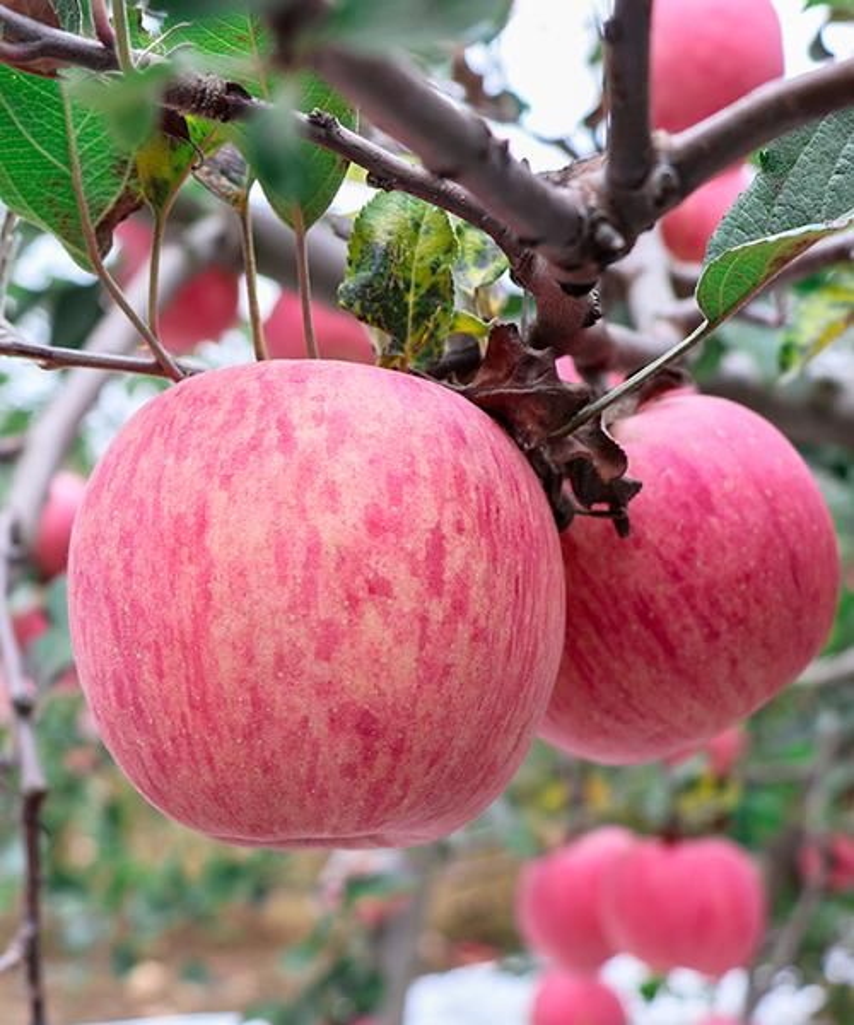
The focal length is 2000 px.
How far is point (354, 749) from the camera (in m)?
0.323
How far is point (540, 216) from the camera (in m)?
0.280
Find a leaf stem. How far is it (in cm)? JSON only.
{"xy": [96, 253], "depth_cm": 36.6}
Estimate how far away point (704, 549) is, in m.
0.376
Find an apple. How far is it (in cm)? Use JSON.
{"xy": [315, 603], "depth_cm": 32.0}
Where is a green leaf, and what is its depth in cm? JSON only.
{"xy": [402, 275], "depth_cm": 36.7}
